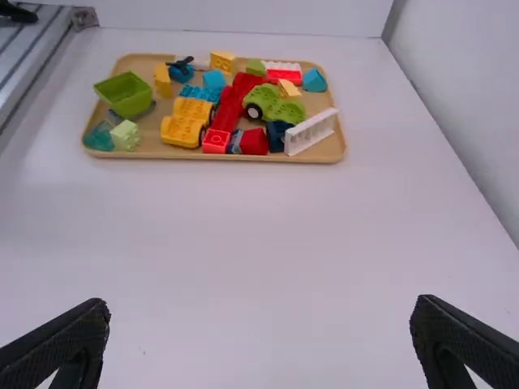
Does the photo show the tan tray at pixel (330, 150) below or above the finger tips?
In the photo, the tan tray at pixel (330, 150) is above the finger tips.
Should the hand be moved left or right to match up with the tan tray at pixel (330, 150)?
I'd say right.
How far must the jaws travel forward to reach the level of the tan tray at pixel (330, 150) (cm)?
Looks like 38.9cm.
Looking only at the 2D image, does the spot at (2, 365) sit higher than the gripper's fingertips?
No.
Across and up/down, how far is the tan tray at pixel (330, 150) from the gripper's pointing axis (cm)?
Shift 10.2cm right and 7.0cm down.
